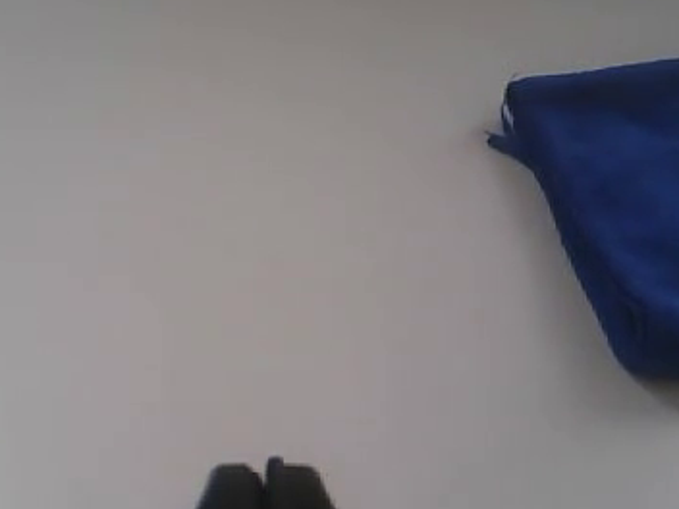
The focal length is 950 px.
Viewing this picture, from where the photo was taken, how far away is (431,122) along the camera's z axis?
0.315 metres

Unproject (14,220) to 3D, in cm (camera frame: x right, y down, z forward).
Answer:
(-9.4, -1.0, 26.7)

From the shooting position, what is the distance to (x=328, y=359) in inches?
9.12

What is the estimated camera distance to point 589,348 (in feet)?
0.793

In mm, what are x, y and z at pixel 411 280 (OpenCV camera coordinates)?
(19, 7, 255)

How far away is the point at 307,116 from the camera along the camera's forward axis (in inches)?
12.41

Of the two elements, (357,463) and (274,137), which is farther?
(274,137)

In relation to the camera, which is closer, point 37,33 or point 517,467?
point 517,467

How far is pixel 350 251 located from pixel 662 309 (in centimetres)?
8.0

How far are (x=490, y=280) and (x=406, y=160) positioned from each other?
0.056m

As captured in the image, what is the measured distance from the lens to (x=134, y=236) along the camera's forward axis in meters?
0.263

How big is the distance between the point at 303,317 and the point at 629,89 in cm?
13.6

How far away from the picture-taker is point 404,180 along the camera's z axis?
290 mm

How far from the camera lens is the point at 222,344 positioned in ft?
0.765

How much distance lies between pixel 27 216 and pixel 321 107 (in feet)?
0.346

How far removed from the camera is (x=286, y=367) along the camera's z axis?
9.00 inches

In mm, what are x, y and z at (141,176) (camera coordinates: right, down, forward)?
(-60, -24, 285)

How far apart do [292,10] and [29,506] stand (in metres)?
0.238

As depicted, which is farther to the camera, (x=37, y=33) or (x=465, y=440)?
(x=37, y=33)

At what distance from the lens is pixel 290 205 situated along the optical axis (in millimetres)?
277

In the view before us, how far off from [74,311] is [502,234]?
12.0 cm
